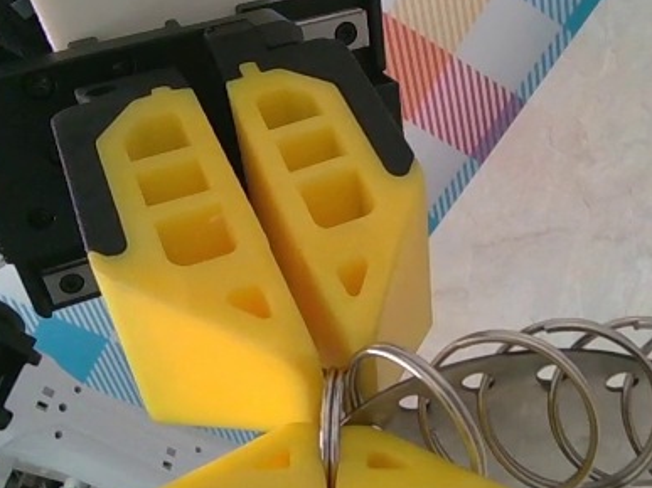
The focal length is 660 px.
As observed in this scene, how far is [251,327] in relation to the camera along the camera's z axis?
0.092 meters

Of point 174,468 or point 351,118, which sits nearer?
point 351,118

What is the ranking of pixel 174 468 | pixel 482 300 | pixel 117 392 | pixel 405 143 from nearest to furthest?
pixel 405 143 → pixel 174 468 → pixel 482 300 → pixel 117 392

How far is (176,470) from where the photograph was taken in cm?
54.2

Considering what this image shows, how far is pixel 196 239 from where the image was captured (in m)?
0.104

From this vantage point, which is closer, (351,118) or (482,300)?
(351,118)

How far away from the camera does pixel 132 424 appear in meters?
0.522

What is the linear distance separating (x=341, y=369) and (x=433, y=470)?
0.021 metres

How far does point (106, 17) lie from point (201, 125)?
0.040m

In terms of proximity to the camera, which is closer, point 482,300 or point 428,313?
point 428,313

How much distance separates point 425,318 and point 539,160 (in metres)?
0.542

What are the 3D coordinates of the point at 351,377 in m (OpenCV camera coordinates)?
(0.004, 0.019, 0.094)

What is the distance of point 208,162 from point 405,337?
0.141ft

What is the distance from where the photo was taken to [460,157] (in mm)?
775

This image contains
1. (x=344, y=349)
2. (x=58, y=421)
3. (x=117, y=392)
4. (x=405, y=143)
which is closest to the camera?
(x=344, y=349)

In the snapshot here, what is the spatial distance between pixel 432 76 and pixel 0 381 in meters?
0.518

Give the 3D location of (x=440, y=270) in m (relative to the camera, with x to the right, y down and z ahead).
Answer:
(0.119, 0.027, 0.694)

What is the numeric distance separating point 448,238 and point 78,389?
39.6cm

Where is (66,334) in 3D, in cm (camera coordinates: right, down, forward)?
(-33.1, 11.4, 84.4)

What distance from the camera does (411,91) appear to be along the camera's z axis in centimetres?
73.2

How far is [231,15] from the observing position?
0.143 m

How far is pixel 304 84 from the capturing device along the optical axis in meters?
0.122

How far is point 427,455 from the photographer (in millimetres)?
81
